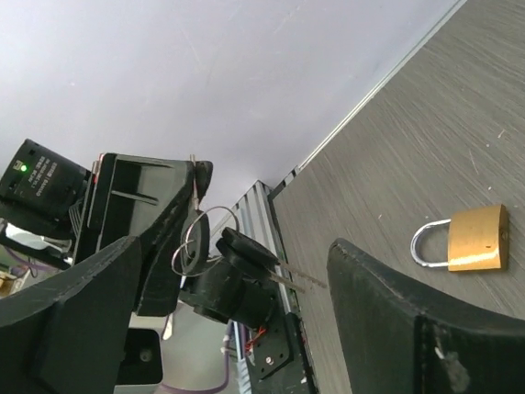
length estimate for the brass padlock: 4.0 in
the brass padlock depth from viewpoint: 15.0 in
